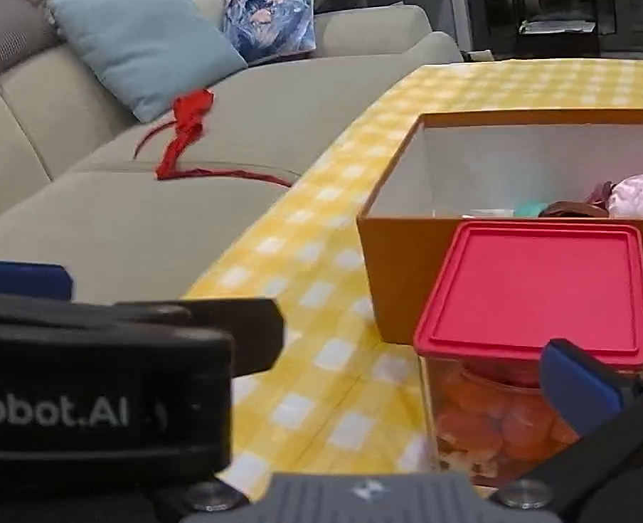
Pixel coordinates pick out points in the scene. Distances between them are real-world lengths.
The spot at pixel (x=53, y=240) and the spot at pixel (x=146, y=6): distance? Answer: Approximately 771 mm
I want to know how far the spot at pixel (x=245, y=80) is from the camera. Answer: Approximately 1272 mm
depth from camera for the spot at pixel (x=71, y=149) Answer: Approximately 1114 mm
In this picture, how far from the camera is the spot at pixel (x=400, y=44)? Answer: Approximately 1368 mm
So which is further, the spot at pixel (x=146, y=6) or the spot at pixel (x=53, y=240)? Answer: The spot at pixel (x=146, y=6)
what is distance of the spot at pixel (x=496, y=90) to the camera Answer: Approximately 865 mm
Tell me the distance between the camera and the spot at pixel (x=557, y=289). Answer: Approximately 258 mm
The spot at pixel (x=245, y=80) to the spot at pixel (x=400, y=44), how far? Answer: Approximately 444 mm
